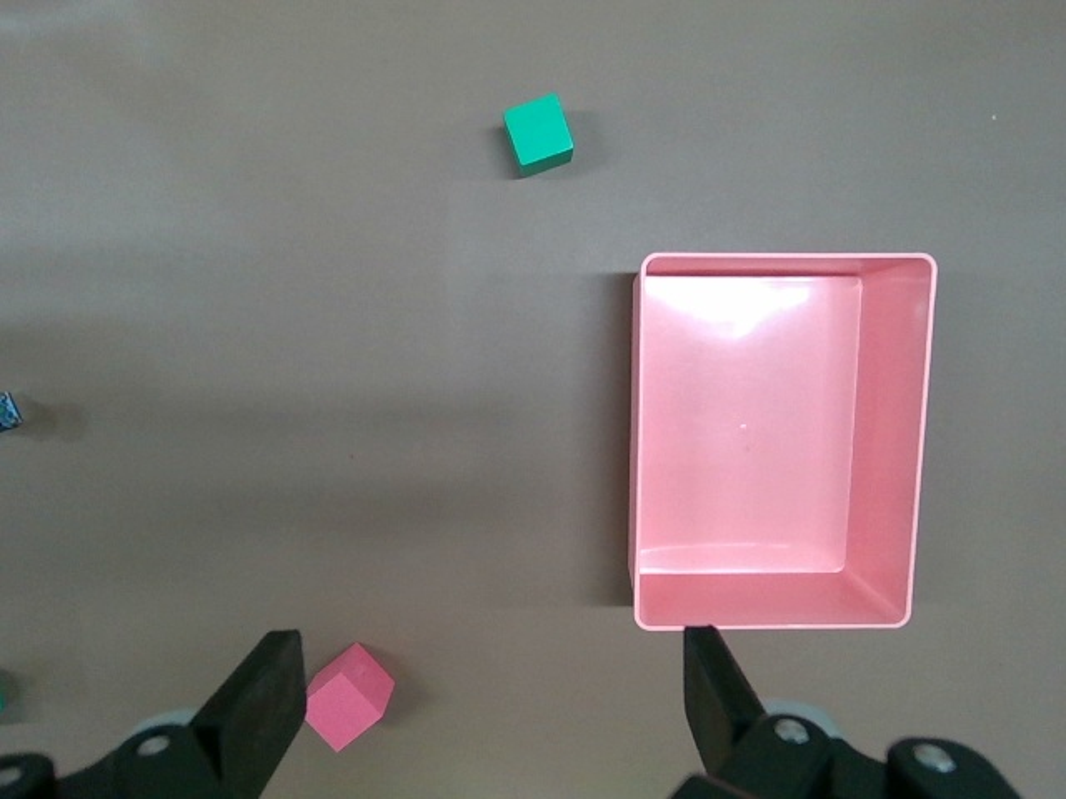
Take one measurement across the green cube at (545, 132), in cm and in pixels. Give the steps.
True size: about 4.8 cm
Opposite edges: (512, 143), (566, 126)
Size in pixels = sqrt((566 - 512)^2 + (143 - 126)^2) = 57 px
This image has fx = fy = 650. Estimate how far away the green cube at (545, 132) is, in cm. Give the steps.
Depth = focal length * true size / size in pixels = 650 * 4.8 / 57 = 54.7 cm
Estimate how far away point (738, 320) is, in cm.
61.7
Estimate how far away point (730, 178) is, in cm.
60.2
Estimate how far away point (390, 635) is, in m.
0.659
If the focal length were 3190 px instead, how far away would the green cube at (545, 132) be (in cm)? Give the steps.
Depth = focal length * true size / size in pixels = 3190 * 4.8 / 57 = 268.6 cm
